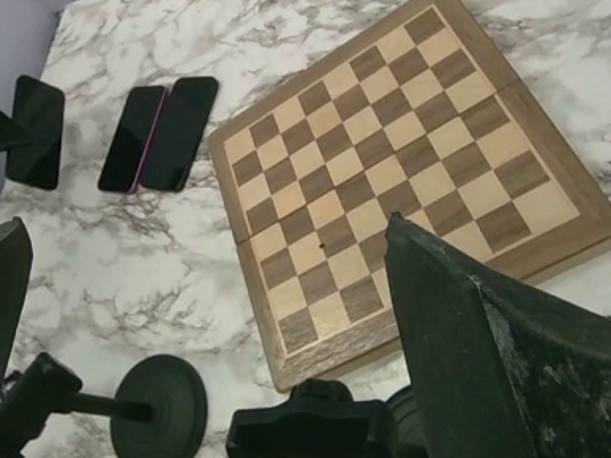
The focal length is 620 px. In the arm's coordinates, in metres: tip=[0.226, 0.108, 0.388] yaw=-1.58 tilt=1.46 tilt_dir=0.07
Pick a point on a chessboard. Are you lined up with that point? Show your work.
Chessboard: pixel (414, 122)
Where the gripper would land if it went straight down: (545, 427)
Gap right in the image ≈ -0.037 m
Gap up in the image ≈ 0.246 m
Image right, in the arm's axes = (cos(yaw), sin(yaw)) = (cos(-1.58), sin(-1.58)) = (-0.009, -1.000)
Image up, in the arm's axes = (-sin(yaw), cos(yaw)) = (1.000, -0.009)
Move = gap right × image right + gap up × image up = -0.037 × (-0.009, -1.000) + 0.246 × (1.000, -0.009) = (0.246, 0.035) m
Goal = tip + move = (0.226, 0.108) + (0.246, 0.035) = (0.472, 0.143) m
Length of the move = √(0.246² + 0.035²) = 0.248 m
Lined up (within 0.02 m)? 0.248 ≥ 0.02, so no
